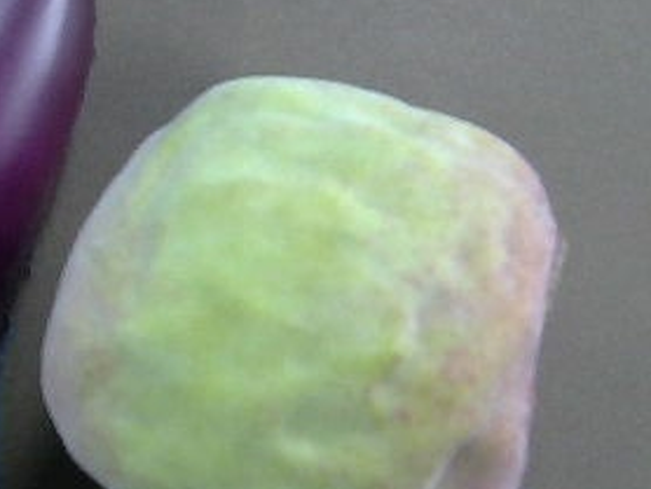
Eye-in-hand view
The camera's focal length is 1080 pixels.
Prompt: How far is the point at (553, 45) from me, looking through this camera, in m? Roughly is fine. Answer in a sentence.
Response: The point at (553, 45) sits 0.22 meters from the camera.

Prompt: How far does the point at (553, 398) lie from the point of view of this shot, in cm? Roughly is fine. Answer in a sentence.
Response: The point at (553, 398) appears at a camera distance of 21 centimeters.

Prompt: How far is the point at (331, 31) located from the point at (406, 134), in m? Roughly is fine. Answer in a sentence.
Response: The actual distance between the point at (331, 31) and the point at (406, 134) is close to 0.08 meters.

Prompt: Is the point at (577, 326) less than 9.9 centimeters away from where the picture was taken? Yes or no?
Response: No.

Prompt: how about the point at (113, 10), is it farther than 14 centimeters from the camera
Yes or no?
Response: Yes.

